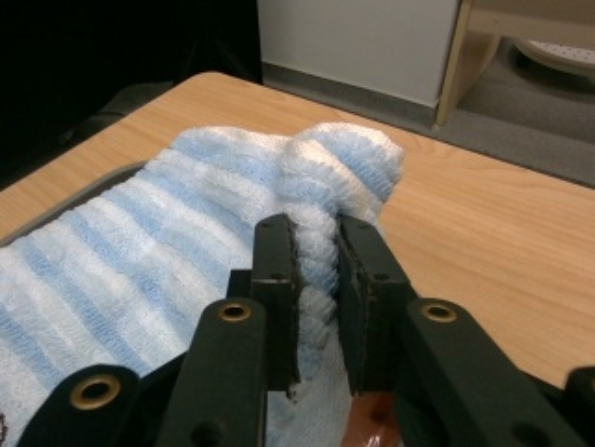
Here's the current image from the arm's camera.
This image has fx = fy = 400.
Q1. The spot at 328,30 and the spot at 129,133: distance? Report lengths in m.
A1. approx. 1.141 m

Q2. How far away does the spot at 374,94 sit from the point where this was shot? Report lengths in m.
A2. approx. 1.430 m

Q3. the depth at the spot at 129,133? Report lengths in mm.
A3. approx. 403 mm

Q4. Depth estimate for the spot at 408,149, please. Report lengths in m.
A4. approx. 0.361 m

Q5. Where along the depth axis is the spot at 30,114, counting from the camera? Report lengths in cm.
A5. approx. 117.4 cm

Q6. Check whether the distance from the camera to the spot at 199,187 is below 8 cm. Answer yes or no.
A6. no

